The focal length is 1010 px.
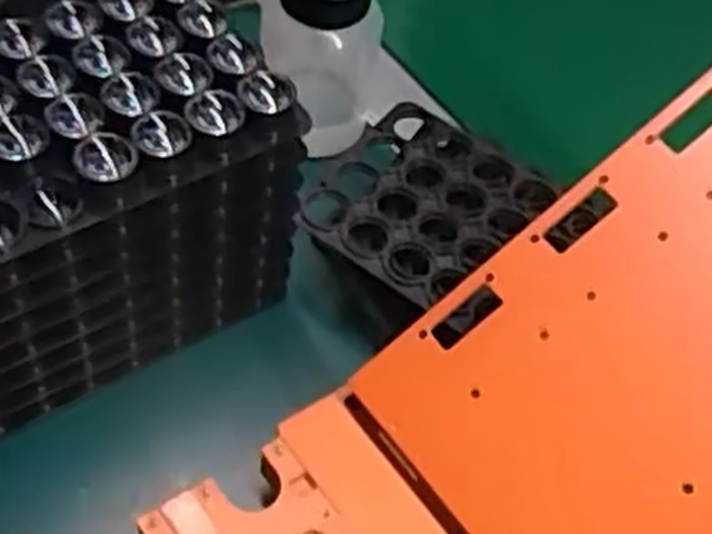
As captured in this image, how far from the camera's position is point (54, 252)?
1.231ft

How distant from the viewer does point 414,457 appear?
409 millimetres

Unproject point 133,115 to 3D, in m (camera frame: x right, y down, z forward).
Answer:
(-0.084, -0.057, 0.388)

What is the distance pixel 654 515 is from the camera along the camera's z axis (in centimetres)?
37.6

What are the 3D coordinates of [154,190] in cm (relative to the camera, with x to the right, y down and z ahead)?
(-7.6, -2.9, 38.6)

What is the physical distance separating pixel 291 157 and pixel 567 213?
0.116 m

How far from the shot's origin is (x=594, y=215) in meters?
0.430

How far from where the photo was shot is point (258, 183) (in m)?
0.426

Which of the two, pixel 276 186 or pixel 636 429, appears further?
pixel 276 186

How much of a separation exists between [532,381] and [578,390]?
0.059 feet

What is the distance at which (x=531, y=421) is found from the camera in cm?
40.1

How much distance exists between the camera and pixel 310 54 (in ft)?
1.844

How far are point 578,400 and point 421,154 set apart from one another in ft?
0.547

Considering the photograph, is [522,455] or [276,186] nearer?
[522,455]

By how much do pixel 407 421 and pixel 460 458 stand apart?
0.027 m

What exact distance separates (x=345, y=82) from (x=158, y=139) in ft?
0.712

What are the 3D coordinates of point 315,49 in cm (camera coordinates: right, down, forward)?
(-2.3, -11.6, 56.1)

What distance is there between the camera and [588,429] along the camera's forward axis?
0.394 metres

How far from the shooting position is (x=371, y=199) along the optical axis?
487 mm

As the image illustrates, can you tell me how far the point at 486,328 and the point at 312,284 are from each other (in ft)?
0.414
